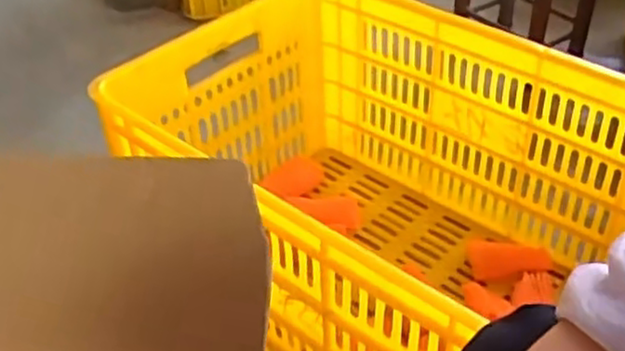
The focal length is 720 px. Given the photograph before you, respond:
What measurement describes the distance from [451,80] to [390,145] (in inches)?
7.23

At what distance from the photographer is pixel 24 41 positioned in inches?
62.07

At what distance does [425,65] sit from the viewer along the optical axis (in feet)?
3.353

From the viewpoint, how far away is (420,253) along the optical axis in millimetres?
1037

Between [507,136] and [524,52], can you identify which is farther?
[507,136]

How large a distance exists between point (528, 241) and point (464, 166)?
144mm

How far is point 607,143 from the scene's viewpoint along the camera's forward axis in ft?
2.883

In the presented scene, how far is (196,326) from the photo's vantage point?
507 mm

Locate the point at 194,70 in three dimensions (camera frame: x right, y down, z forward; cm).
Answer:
(-15.3, -13.9, 94.8)

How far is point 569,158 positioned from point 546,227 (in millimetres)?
126

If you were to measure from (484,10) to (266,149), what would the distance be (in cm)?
67.6

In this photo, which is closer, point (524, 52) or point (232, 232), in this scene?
point (232, 232)

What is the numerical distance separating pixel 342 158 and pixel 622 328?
0.912m

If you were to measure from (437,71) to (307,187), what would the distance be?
0.280 metres

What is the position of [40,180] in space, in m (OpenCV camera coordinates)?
(-0.198, 0.003, 0.539)

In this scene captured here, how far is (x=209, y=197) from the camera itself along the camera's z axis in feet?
1.685

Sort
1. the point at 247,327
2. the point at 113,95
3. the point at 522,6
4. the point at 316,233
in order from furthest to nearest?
the point at 522,6, the point at 113,95, the point at 316,233, the point at 247,327

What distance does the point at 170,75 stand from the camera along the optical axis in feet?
3.015

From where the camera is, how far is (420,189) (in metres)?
1.147

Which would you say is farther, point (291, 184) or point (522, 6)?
point (522, 6)

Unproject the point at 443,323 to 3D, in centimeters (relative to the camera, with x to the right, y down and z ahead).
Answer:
(10.7, 12.1, 58.8)

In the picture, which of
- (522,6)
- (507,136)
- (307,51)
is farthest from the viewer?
(522,6)

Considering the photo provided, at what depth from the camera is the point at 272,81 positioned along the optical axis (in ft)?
3.482
